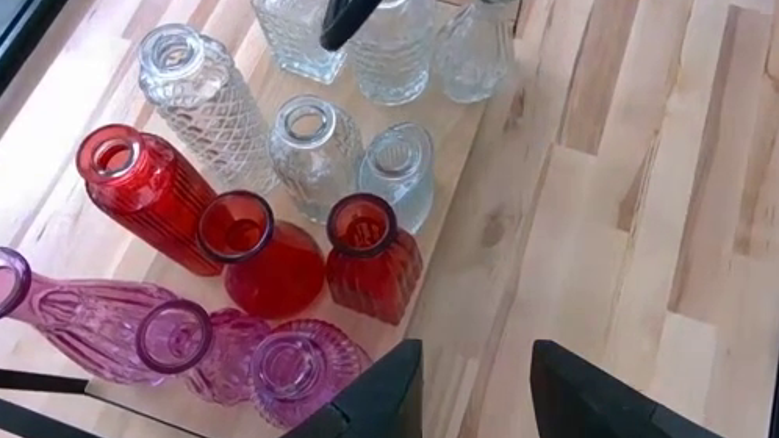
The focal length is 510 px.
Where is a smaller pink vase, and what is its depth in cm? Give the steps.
Location: (307, 363)
Edge pixels: (256, 407), (340, 330)
Apparent size = √((340 - 256)² + (407 - 330)²) = 114 px
Actual size ≈ 5.7 cm
Distance = focal length × actual size / apparent size = 510 × 5.7 / 114 = 25.5 cm
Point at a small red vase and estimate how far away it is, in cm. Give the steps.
Location: (266, 249)
Edge pixels: (225, 272), (300, 230)
Apparent size = √((300 - 225)² + (272 - 230)²) = 86 px
Actual size ≈ 5.4 cm
Distance = focal length × actual size / apparent size = 510 × 5.4 / 86 = 32.0 cm
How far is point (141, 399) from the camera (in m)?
0.35
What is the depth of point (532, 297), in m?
0.42
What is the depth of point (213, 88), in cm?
28.7
